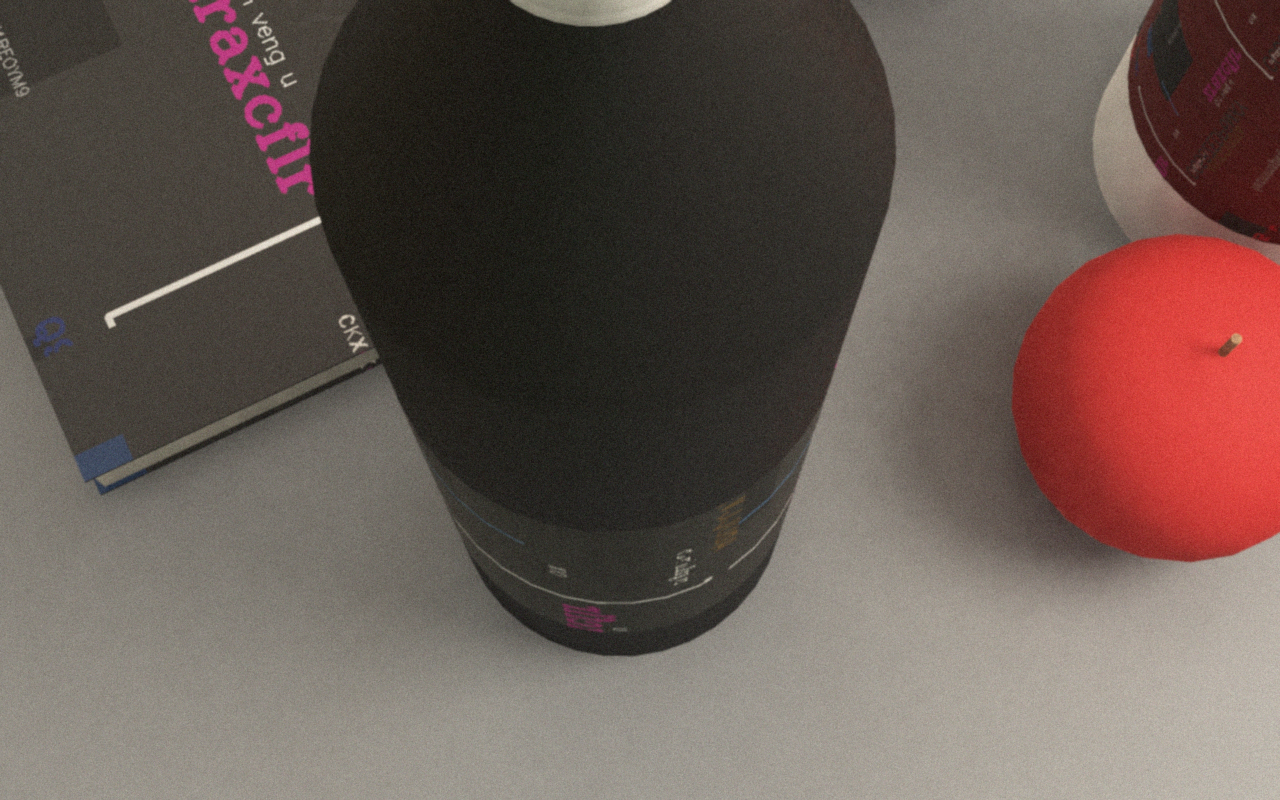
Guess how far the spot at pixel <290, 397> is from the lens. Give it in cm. 50.4 cm
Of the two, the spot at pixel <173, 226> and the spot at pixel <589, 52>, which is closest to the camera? the spot at pixel <589, 52>
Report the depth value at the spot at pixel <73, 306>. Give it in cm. 49.8 cm
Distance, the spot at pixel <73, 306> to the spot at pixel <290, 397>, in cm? 6.3 cm
